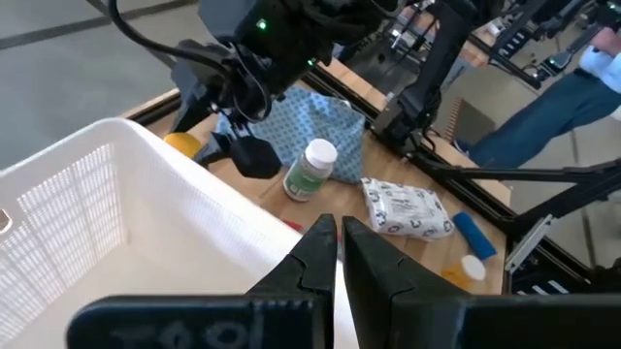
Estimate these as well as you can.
<question>Is the spot at pixel (505, 44) further away from the camera than the spot at pixel (452, 93)? (yes/no)</question>
<answer>no</answer>
<question>Does the spot at pixel (154, 101) or the spot at pixel (221, 156) sit farther from the camera?</question>
<answer>the spot at pixel (154, 101)</answer>
<question>Give me the depth of the spot at pixel (330, 38).</question>
<answer>299 millimeters</answer>
<question>From the camera, how far is the spot at pixel (527, 273)?</question>
<answer>778 millimeters</answer>
<question>i need the depth for the spot at pixel (53, 116)</question>
<answer>1409 millimeters</answer>
